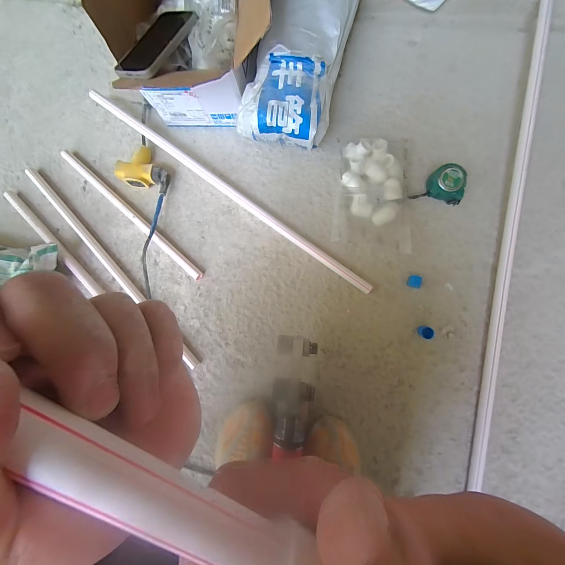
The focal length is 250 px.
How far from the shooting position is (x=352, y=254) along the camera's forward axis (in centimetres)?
51.9

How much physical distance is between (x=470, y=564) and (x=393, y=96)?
0.687 metres

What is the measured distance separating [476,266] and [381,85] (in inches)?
16.69

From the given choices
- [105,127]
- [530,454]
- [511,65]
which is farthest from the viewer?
[105,127]

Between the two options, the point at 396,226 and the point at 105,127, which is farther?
the point at 105,127

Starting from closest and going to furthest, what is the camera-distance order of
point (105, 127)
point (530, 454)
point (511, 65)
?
point (530, 454) < point (511, 65) < point (105, 127)

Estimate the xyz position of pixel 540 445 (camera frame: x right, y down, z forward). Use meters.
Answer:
(0.466, 0.294, 0.460)

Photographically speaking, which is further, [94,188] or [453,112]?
[94,188]

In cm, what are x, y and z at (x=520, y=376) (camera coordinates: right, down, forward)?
(43.8, 17.3, 46.9)

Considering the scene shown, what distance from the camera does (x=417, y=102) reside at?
54.3cm

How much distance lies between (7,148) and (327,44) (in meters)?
0.779

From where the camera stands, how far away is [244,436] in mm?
469

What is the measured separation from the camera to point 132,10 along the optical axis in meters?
0.447

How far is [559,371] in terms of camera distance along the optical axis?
467 mm

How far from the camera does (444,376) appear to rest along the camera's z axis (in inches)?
19.22

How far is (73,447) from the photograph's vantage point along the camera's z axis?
0.267 feet

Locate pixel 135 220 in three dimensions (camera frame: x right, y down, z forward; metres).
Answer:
(-0.327, -0.139, 0.568)

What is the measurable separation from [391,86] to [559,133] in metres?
0.336

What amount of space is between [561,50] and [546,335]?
22.40 inches

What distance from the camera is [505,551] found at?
0.576ft

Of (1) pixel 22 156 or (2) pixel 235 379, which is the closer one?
(2) pixel 235 379

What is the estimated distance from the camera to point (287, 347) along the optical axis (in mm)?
435

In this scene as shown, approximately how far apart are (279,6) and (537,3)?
521 mm
